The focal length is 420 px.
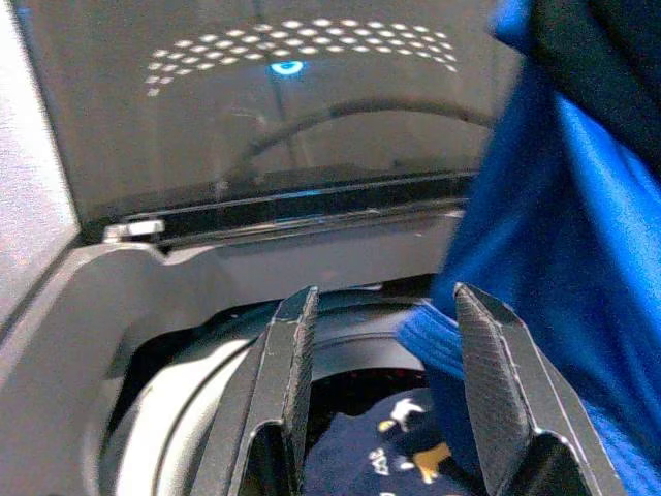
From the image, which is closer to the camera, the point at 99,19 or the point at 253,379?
the point at 253,379

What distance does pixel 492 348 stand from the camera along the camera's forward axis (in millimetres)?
83

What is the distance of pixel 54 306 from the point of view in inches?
10.42

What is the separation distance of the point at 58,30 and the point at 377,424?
0.410 metres

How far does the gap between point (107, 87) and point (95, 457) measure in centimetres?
26.6

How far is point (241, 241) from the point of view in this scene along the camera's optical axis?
375mm

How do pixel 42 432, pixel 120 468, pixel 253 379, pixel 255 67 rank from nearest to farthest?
1. pixel 253 379
2. pixel 42 432
3. pixel 120 468
4. pixel 255 67

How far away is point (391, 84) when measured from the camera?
0.384 m

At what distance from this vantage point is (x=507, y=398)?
0.074 metres

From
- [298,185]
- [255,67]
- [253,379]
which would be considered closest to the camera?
[253,379]

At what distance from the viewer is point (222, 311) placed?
16.44 inches

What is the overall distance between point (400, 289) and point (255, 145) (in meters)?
0.210

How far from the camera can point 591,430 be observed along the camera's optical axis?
0.067m

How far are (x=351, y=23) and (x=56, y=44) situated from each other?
22.9cm

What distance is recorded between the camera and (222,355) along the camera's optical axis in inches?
16.10

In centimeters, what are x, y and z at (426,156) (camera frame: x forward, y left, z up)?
(41.7, -9.2, 8.9)

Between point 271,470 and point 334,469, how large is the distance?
1.038 ft

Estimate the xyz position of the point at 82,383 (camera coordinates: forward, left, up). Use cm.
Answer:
(26.4, 16.0, -8.8)

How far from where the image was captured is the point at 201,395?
1.252ft

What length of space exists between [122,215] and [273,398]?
1.118 ft

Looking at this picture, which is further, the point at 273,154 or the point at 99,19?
the point at 273,154

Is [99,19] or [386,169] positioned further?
[386,169]

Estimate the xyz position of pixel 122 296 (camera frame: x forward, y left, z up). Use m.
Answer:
(0.331, 0.167, -0.040)
